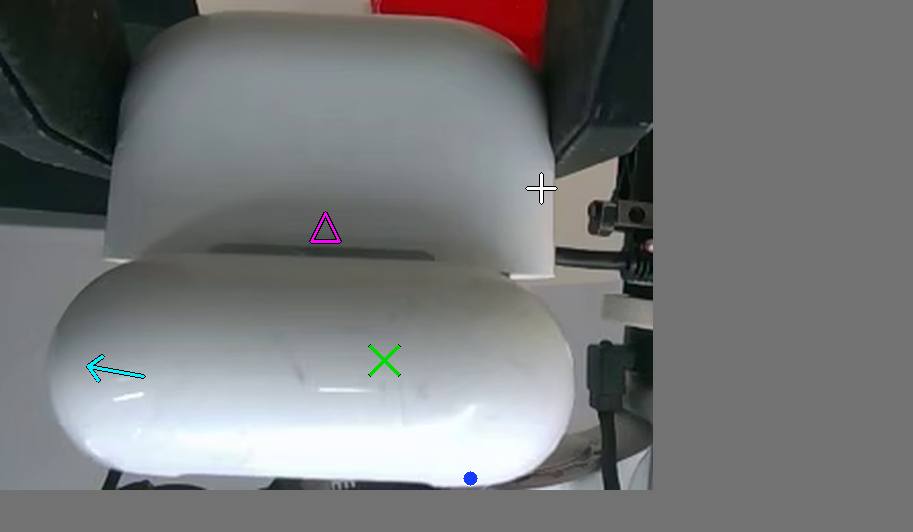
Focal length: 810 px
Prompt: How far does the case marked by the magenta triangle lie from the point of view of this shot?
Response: 8.5 centimeters

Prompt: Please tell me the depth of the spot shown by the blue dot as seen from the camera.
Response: 7.7 centimeters

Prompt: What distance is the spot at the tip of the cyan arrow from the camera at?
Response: 7.6 centimeters

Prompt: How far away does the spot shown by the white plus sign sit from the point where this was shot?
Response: 8.6 centimeters

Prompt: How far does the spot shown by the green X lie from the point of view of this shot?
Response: 7.3 centimeters

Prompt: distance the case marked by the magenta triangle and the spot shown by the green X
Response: 1.8 centimeters

